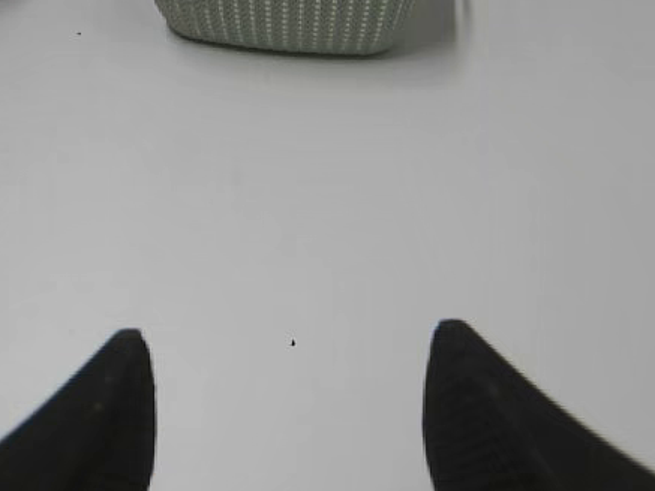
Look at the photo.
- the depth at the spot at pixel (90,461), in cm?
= 8.6
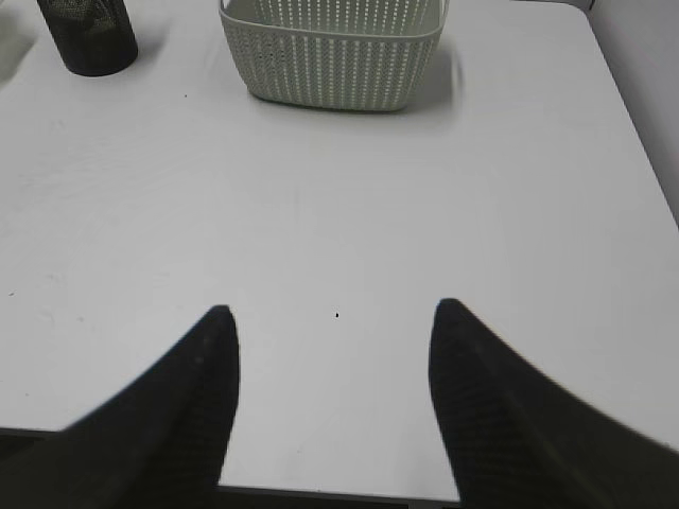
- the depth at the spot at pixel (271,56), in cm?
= 46.7
